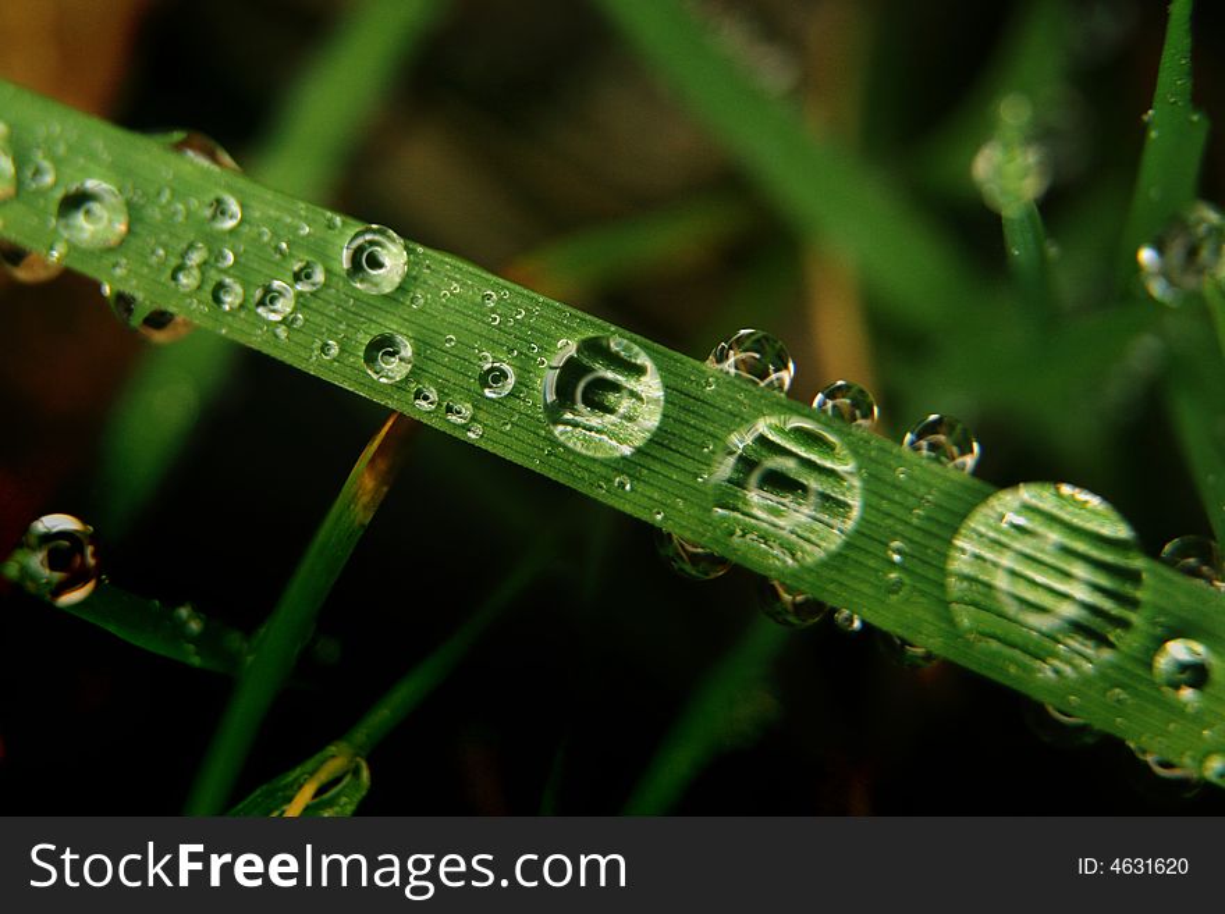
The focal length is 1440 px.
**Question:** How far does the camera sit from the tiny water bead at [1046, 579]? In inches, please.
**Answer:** 1.1 inches.

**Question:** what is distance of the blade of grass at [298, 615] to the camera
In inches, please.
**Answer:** 1.3 inches.

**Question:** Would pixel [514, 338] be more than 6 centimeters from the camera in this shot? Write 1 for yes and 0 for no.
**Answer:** 0

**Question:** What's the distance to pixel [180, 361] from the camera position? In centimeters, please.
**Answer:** 4.2 centimeters.

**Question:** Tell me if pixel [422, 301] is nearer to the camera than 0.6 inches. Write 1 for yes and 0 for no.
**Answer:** 0

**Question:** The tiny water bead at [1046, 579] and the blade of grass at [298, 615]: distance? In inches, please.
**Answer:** 0.6 inches.

